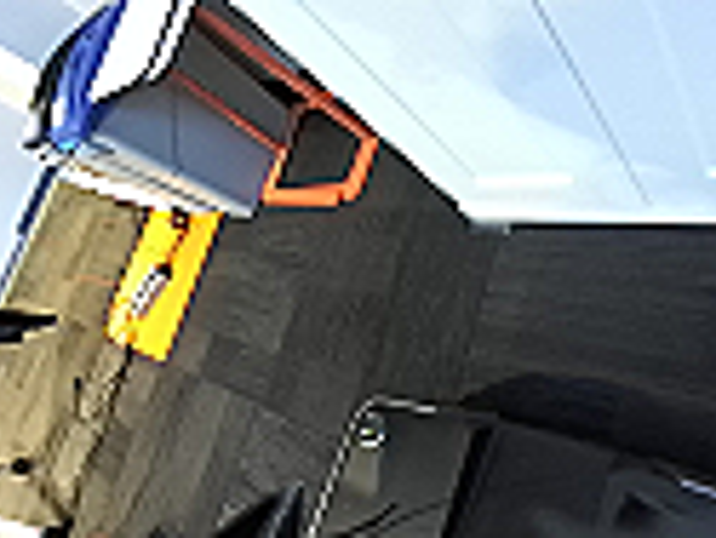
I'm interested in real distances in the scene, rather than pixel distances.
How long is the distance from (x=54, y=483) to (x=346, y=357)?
157.9 centimetres

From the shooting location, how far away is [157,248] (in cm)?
221.5

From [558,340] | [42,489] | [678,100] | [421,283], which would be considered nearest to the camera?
[678,100]

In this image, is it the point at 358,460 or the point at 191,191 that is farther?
the point at 191,191

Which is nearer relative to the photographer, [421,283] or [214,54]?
[421,283]

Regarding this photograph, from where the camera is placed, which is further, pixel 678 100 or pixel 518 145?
pixel 518 145

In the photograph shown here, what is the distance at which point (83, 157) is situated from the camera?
1.626 m

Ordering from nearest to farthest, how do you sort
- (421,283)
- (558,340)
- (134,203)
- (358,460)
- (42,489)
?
(358,460)
(558,340)
(421,283)
(42,489)
(134,203)

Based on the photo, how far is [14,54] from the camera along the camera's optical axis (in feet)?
5.600

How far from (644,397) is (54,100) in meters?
1.785

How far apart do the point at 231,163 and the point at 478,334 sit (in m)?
1.042

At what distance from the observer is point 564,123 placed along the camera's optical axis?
741mm

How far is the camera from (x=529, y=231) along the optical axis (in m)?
1.093

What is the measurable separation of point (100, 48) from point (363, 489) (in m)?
1.430

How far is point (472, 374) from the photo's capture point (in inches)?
41.83

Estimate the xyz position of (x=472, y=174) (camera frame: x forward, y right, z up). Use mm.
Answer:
(1008, 233, 192)

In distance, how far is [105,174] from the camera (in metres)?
1.782

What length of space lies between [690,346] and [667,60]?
19.61 inches

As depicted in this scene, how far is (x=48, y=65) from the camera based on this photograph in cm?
172.3

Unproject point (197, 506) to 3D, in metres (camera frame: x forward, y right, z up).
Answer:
(1.468, -0.468, -0.696)

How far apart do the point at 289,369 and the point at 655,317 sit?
939 millimetres

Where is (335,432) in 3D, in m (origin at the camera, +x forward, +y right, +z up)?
(1.241, -0.056, -0.406)

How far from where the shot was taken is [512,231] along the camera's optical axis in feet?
3.681
